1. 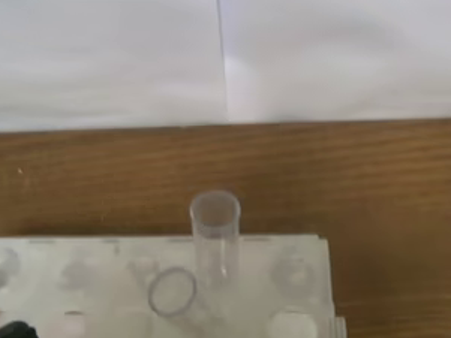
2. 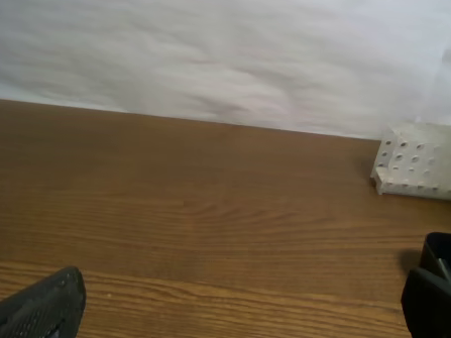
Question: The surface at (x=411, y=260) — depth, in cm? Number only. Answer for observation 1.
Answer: 29

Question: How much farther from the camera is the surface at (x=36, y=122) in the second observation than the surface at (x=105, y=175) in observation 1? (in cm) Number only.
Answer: 25

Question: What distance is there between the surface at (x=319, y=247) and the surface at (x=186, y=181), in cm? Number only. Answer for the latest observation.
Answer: 20

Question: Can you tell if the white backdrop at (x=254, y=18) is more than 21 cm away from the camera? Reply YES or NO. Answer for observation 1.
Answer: YES.

